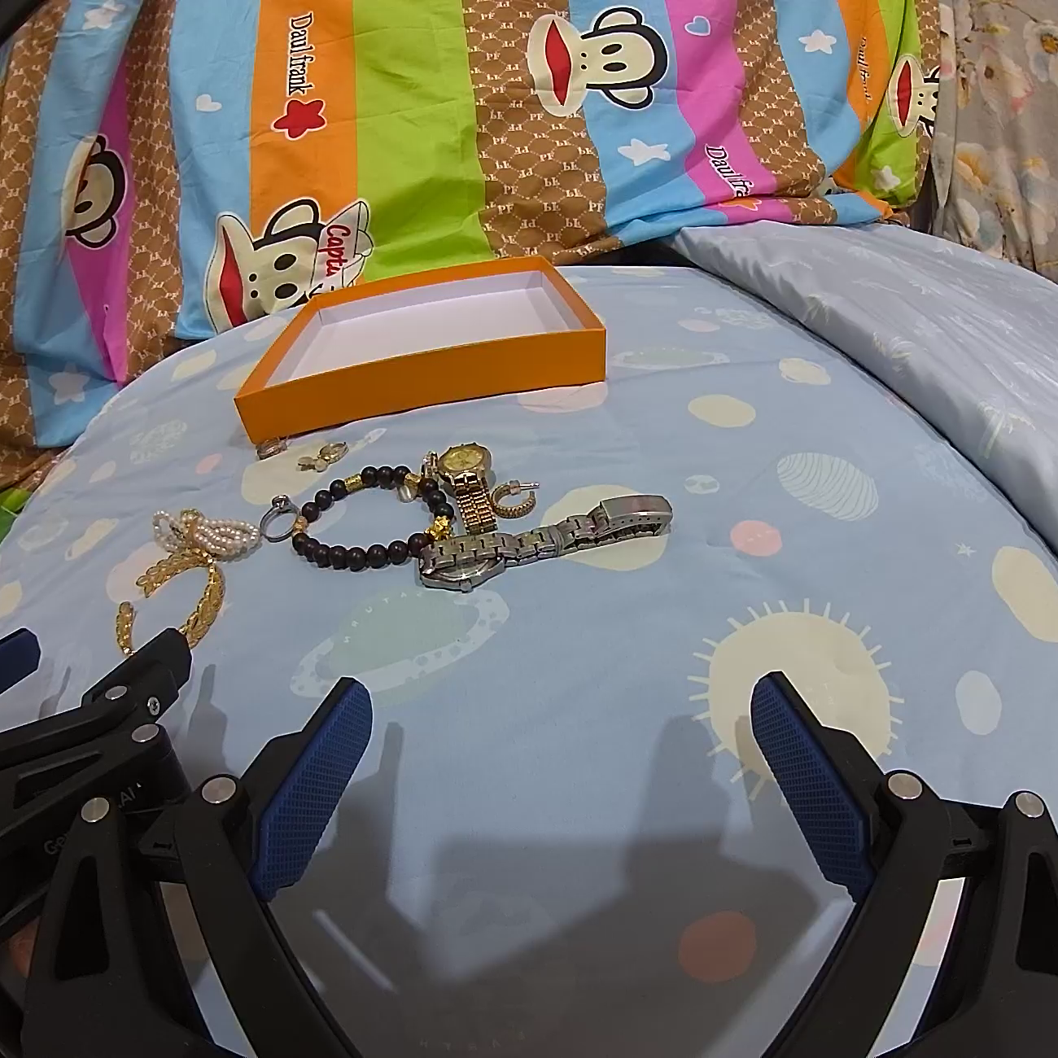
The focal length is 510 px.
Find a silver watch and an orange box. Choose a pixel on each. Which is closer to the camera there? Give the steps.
Silver watch: pixel (458, 563), depth ≈ 17.1 cm
Orange box: pixel (489, 328), depth ≈ 33.7 cm
Comparison: 17.1 < 33.7
Closer to the camera: silver watch
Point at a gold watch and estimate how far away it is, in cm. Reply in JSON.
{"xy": [467, 465], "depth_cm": 20.0}
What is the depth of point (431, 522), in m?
0.193
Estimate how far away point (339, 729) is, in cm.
9.4
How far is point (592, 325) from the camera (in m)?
0.268
